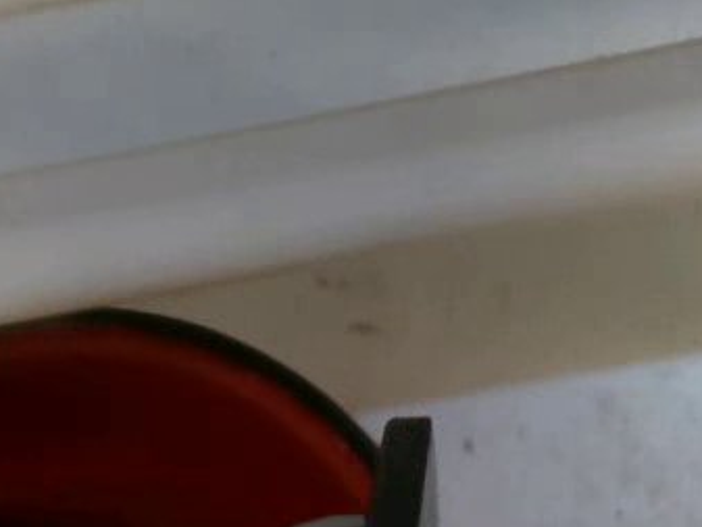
Find the distance between the red bowl at pixel 63,419 and the camera. Answer None if you can't see it. Answer: 274 millimetres.
Report the depth value at the point at 575,286. Answer: 297 millimetres.
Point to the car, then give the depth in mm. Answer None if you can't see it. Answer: None
